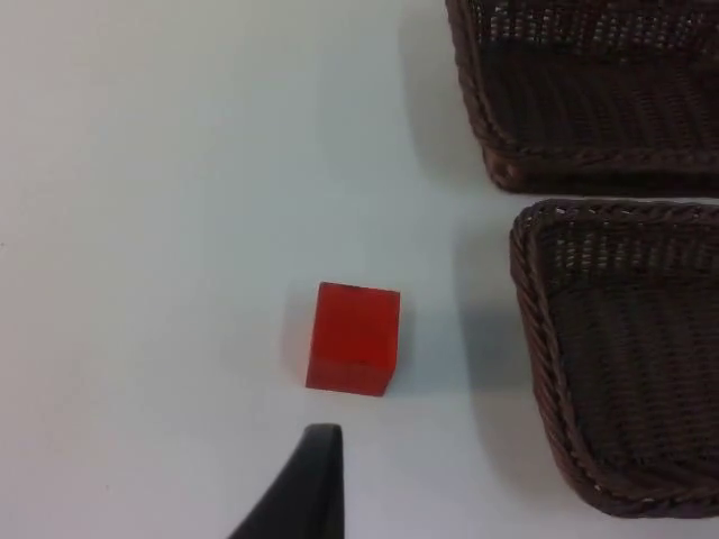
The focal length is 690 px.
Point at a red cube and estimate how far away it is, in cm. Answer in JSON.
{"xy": [354, 339], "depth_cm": 39.0}
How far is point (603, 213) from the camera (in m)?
0.443
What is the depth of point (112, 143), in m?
0.492
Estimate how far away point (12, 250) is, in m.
0.440
